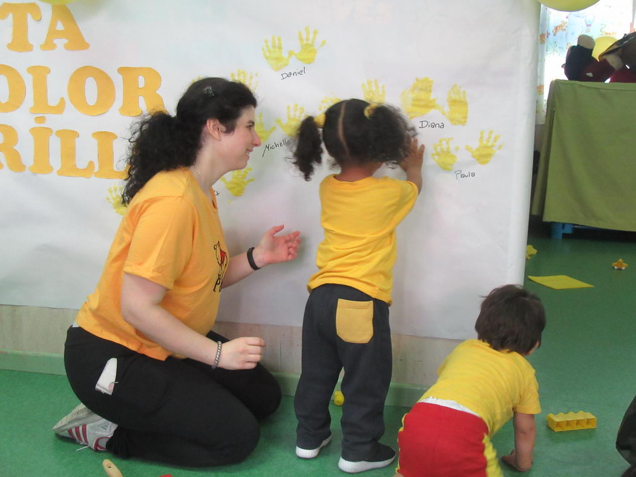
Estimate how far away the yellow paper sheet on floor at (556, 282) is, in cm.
295.1
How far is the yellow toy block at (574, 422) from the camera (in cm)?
155.3
